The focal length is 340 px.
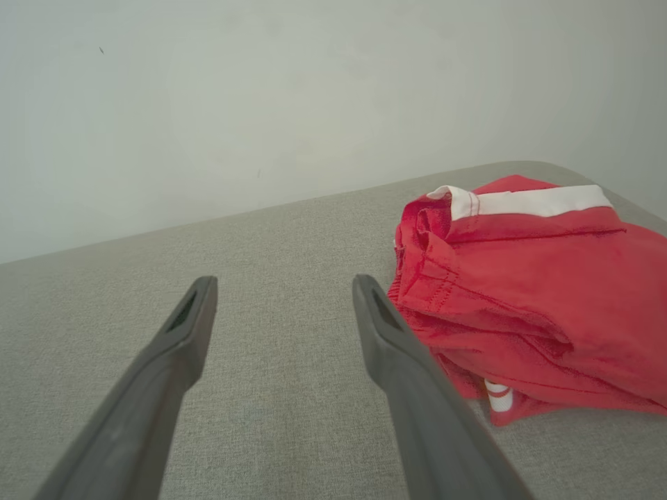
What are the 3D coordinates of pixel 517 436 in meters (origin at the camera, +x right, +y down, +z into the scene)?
(0.102, 0.104, 0.199)

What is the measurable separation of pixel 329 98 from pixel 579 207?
41.0cm

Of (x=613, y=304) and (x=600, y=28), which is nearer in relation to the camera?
(x=613, y=304)

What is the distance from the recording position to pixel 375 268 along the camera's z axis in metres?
0.313

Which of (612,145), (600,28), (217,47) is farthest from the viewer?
(612,145)

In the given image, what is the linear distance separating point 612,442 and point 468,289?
0.387ft

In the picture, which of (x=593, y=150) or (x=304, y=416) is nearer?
(x=304, y=416)

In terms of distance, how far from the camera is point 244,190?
0.615 metres

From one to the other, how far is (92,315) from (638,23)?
83.7cm

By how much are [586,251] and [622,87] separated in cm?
55.1

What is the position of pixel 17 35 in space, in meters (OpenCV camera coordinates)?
(-0.461, -0.316, 0.430)

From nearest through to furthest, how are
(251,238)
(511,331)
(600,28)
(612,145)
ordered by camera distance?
(511,331)
(251,238)
(600,28)
(612,145)

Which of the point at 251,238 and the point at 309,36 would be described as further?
the point at 309,36

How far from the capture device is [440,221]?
8.95 inches

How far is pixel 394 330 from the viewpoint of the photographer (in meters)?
0.087

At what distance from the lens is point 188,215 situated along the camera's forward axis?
2.061 feet

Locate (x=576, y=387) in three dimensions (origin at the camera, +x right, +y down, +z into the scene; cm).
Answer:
(12.6, 7.2, 18.9)

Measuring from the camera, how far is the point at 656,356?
0.596ft

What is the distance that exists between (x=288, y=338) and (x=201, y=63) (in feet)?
1.482

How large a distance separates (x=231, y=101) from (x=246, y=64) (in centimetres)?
6.0

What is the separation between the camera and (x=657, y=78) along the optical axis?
0.582 metres

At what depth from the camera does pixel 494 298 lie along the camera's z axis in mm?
177

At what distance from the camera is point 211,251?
374 mm
